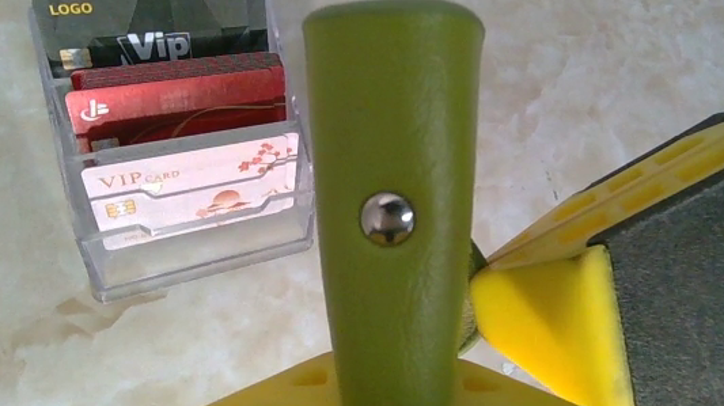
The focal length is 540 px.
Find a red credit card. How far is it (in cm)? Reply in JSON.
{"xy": [107, 76], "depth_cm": 22.1}
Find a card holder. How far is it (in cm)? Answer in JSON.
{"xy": [167, 212], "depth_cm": 24.6}
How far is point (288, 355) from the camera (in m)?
0.265
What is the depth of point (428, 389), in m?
0.061
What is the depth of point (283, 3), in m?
0.340
